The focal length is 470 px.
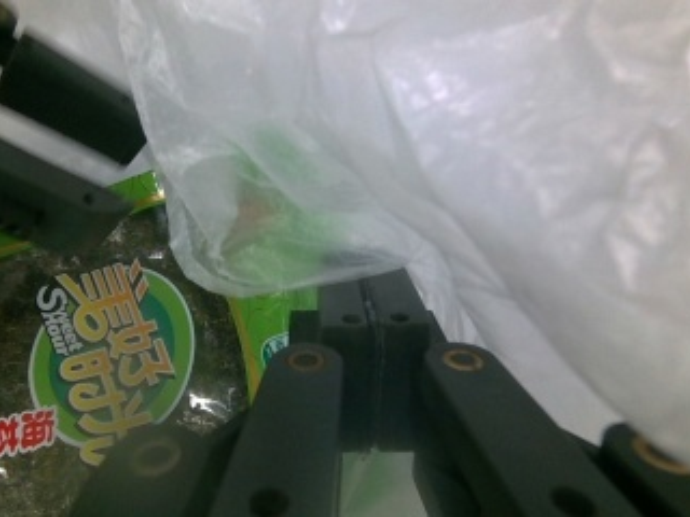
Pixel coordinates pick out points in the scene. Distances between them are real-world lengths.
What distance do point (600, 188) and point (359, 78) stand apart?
0.08 m

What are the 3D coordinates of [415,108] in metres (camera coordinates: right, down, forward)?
(0.021, -0.046, 0.147)

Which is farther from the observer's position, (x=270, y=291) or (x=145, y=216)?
(x=145, y=216)

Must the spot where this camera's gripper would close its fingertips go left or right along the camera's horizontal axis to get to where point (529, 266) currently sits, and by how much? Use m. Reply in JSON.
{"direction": "right", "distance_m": 0.046}

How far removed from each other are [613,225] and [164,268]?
0.410ft

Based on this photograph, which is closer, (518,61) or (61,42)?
(518,61)

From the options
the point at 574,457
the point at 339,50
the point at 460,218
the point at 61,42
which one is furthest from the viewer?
the point at 61,42

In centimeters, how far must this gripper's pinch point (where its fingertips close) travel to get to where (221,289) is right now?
3.8

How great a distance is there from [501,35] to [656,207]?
0.08 meters

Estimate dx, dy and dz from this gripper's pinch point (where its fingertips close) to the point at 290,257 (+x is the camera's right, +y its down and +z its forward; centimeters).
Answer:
(-1.6, -0.7, 0.9)

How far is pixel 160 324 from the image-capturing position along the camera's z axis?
0.14m

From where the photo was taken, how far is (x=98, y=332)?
0.15 meters

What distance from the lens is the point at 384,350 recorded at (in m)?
0.08

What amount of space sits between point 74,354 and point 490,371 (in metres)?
0.14

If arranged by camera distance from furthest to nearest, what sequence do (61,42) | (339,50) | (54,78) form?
(61,42)
(339,50)
(54,78)

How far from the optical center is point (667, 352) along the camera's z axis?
0.10 meters

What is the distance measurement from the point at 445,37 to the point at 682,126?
7.6 cm

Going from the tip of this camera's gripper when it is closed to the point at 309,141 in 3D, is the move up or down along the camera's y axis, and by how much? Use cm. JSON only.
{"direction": "up", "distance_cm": 4.5}

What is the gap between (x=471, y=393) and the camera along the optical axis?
0.208ft

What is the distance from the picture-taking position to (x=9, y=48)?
0.386 ft

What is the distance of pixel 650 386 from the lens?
0.11m

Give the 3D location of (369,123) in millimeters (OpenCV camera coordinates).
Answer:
(8, -42, 148)

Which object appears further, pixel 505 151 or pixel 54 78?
pixel 505 151

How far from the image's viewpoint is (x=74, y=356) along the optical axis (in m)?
0.15

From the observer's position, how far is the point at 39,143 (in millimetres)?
184

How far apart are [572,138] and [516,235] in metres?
0.04

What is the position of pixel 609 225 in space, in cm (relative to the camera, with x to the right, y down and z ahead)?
(6.6, -0.8, 12.1)
